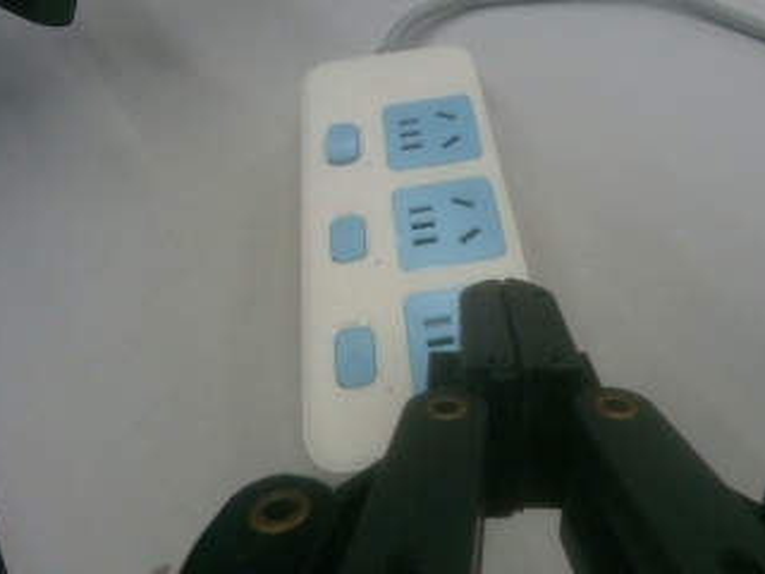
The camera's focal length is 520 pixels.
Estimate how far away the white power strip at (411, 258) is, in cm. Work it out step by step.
Real size ~ 7.1 cm
Opposite edges: (301, 261), (521, 257)
Size in the image = sqrt((521 - 301)**2 + (261 - 257)**2) = 220 px
Depth = focal length * real size / size in the image = 520 * 7.1 / 220 = 16.8 cm
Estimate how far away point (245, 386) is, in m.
0.18
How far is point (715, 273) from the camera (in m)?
0.19
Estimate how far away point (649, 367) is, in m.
0.17
